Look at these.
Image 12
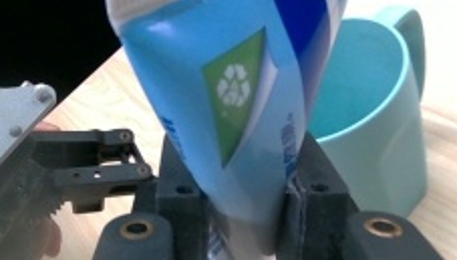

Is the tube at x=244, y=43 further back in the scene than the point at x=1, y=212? no
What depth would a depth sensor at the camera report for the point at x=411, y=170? about 23.2 centimeters
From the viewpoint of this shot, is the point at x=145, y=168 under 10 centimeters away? no
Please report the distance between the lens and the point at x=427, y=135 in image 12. about 28.9 centimeters
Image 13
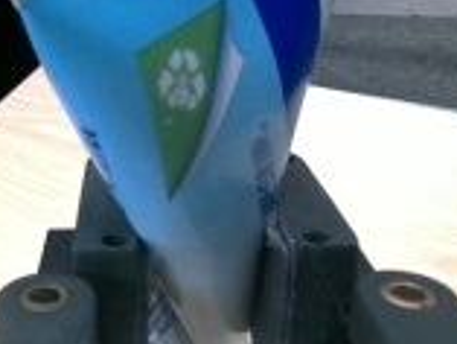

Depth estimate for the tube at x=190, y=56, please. about 6.7 centimeters
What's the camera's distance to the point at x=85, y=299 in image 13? about 7.1 centimeters
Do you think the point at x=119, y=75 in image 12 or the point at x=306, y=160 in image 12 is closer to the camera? the point at x=306, y=160 in image 12
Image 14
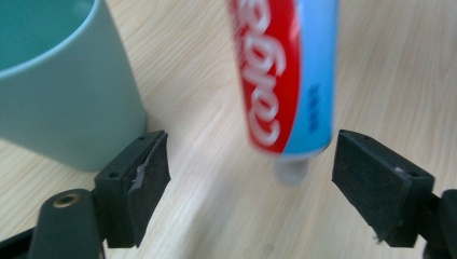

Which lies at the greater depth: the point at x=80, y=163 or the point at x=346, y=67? the point at x=346, y=67
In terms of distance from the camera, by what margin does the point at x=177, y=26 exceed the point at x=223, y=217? about 9.2 centimeters
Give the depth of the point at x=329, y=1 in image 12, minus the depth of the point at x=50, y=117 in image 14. -2.8 centimeters
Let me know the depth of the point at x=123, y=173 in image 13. about 7.2 centimeters
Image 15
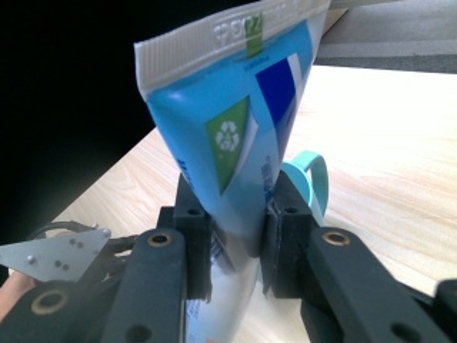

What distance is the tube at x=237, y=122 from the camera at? about 6.9 centimeters
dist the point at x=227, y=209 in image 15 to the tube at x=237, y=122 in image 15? about 2.4 centimeters
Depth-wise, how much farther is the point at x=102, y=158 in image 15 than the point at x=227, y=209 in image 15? about 115.0 centimeters
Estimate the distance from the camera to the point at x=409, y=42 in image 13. about 157.2 centimeters
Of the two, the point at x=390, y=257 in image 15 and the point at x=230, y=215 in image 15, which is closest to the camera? the point at x=230, y=215 in image 15
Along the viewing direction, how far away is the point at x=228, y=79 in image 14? about 21.4 centimeters
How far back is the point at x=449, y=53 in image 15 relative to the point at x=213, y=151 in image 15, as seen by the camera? about 130.7 centimeters
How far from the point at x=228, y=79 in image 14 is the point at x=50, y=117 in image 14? about 14.2 centimeters
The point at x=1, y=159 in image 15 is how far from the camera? about 102.9 centimeters
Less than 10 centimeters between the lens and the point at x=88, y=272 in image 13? yes
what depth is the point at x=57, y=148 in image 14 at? about 12.2 centimeters
